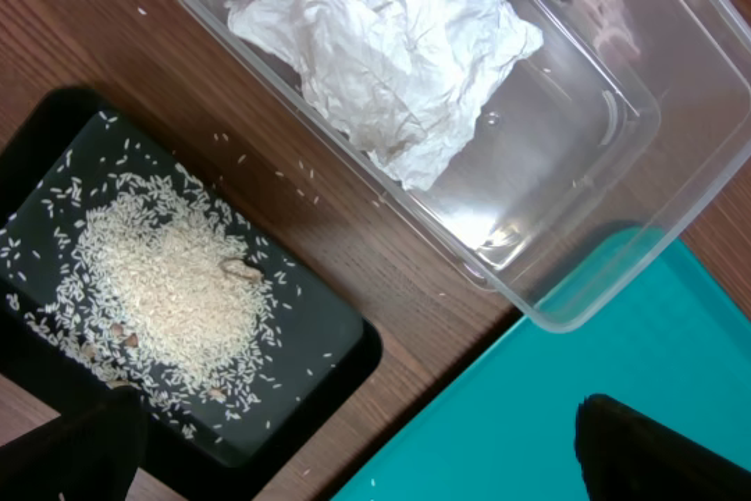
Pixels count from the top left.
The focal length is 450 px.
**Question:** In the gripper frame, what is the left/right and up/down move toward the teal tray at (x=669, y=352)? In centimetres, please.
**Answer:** right by 25.8, then down by 17.0

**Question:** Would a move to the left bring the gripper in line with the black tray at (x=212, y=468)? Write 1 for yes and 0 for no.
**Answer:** 1

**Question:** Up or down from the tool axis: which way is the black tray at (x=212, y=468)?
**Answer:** down

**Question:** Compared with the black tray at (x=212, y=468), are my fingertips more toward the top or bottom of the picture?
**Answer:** top

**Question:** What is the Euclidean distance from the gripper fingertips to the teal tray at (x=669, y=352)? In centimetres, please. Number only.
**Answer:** 38.6

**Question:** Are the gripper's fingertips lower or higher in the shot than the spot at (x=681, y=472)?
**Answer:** higher

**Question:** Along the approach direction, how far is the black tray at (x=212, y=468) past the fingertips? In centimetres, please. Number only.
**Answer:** 17.9

